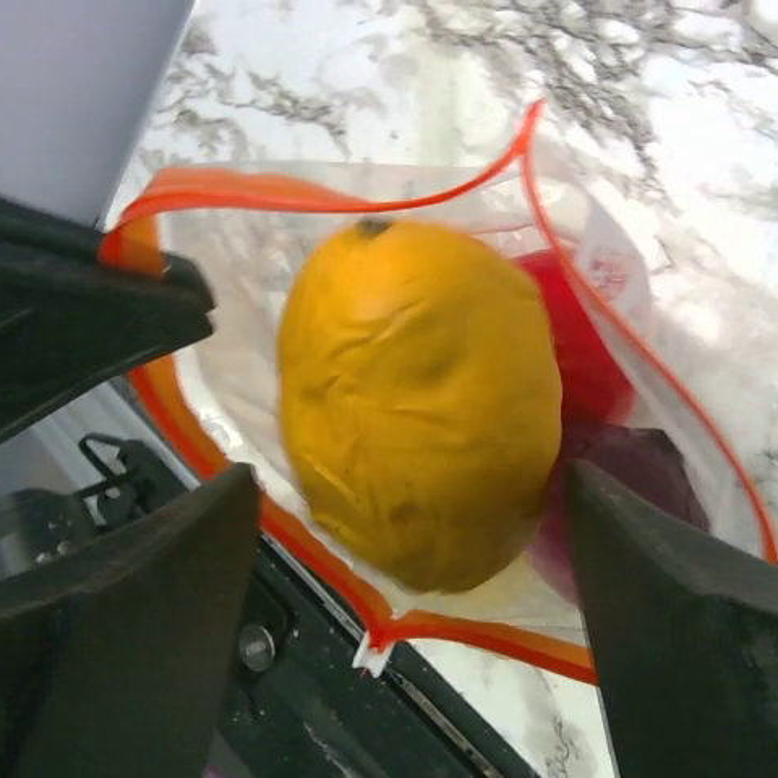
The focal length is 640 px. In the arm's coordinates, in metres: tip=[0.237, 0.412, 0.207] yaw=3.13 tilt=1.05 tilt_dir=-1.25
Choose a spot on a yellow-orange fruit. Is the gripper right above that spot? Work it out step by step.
Yellow-orange fruit: pixel (415, 406)
Where the gripper would land: (409, 476)
Error right in the picture: about 0.016 m
Error up in the picture: about 0.014 m
Picture right, in the arm's axes = (cos(yaw), sin(yaw)) = (cos(3.13), sin(3.13)) = (-1.000, 0.012)
Picture up, in the arm's axes = (-sin(yaw), cos(yaw)) = (-0.012, -1.000)
Move = error right * picture right + error up * picture up = 0.016 * (-1.000, 0.012) + 0.014 * (-0.012, -1.000) = (-0.016, -0.014) m
New position = tip + move = (0.237, 0.412) + (-0.016, -0.014) = (0.221, 0.398) m
Length of the move = sqrt((-0.016)^2 + (-0.014)^2) = 0.021 m
Lined up (within 0.02 m)? 0.021 >= 0.02, so no
